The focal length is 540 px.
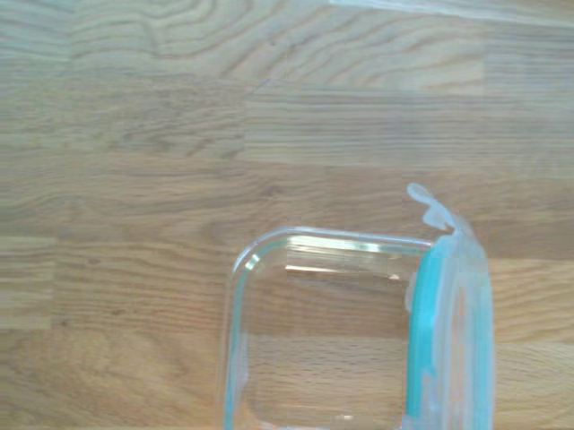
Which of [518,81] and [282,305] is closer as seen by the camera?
[282,305]

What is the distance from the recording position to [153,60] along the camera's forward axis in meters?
0.316

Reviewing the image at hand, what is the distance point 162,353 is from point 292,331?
0.242 feet

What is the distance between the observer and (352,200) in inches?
12.73

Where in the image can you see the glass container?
(314,331)

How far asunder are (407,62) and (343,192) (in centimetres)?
9.2

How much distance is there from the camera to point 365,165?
1.071 ft

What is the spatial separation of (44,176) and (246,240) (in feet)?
0.384

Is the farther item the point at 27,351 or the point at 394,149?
the point at 394,149

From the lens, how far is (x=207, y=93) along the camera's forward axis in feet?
1.042

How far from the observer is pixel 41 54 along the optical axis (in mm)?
308

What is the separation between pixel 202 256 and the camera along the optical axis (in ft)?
1.011

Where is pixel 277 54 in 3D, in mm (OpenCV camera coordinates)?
(-10, -99, 326)

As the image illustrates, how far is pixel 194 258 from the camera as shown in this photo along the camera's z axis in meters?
0.307

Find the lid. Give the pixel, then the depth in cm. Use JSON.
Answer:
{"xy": [451, 331], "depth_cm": 31.9}

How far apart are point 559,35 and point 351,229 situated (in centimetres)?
18.9

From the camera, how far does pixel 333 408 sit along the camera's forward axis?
0.310 m

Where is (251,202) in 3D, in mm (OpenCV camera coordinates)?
(-25, -10, 315)
